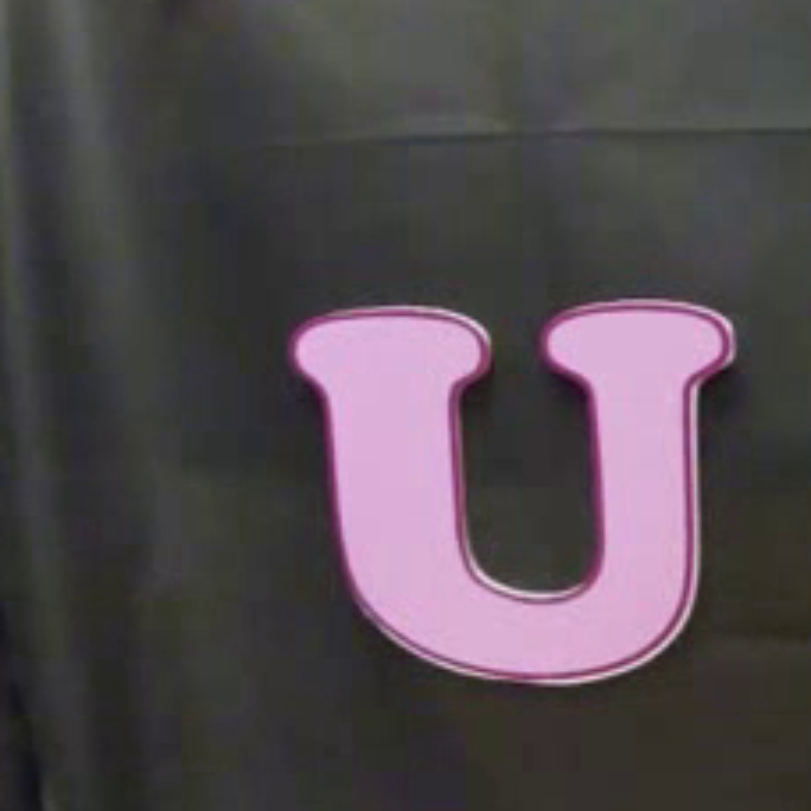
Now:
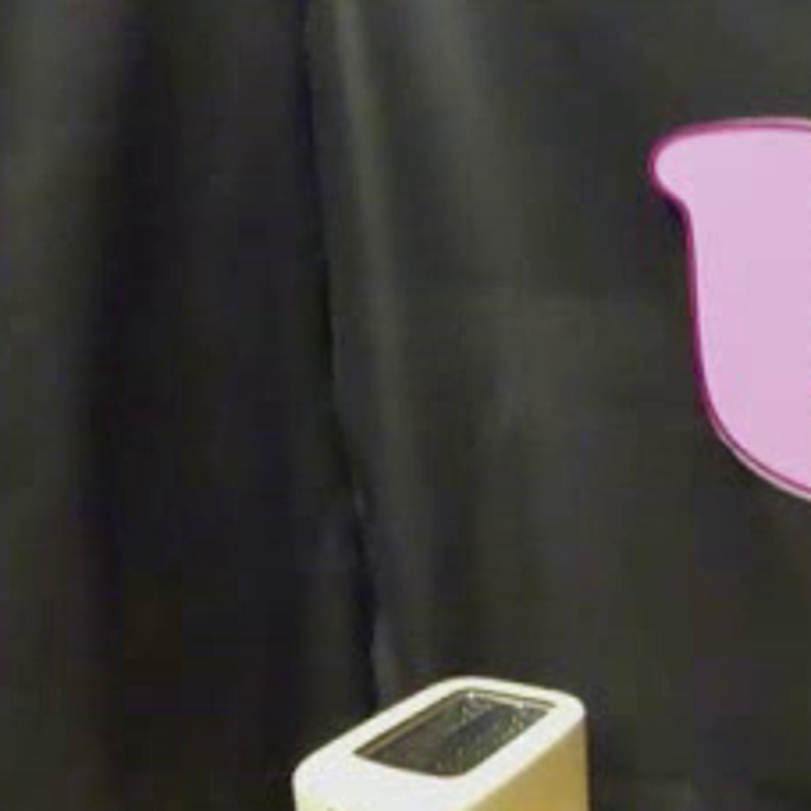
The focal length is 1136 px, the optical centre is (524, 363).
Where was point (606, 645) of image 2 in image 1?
[262, 807]
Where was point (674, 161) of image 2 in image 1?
[313, 347]
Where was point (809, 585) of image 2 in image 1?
[454, 747]
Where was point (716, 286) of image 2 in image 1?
[354, 469]
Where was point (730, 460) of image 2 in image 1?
[373, 633]
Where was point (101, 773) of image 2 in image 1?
out of view
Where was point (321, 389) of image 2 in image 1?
out of view
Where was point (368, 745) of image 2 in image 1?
out of view
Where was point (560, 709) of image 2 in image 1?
out of view
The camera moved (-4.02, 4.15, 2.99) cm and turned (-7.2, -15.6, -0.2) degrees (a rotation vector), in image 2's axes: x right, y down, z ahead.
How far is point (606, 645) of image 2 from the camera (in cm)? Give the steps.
Match in image 1: (262, 807)
Lens distortion: too large to triangulate
Depth by eye: about 90.6 cm
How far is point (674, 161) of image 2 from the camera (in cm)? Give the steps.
Match in image 1: (313, 347)
Lens distortion: too large to triangulate
Depth by eye: about 83.1 cm
